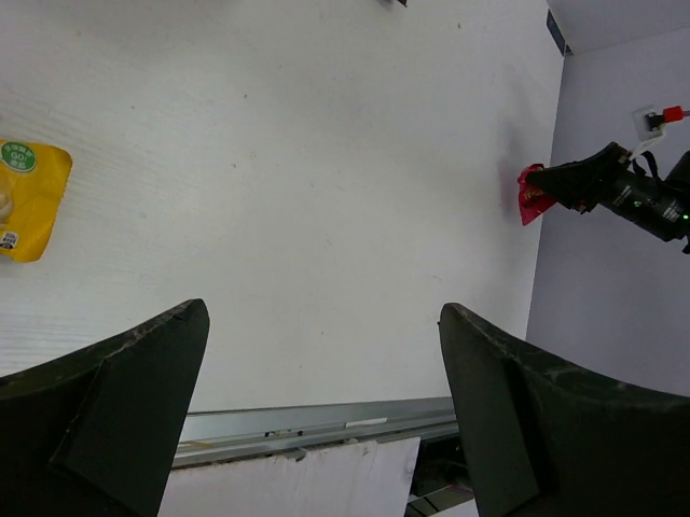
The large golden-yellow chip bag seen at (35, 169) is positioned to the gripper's left.
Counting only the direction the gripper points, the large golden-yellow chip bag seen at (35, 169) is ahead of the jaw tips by 9.4 cm.
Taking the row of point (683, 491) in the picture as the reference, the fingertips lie above it.
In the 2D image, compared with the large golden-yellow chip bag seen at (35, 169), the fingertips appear lower.
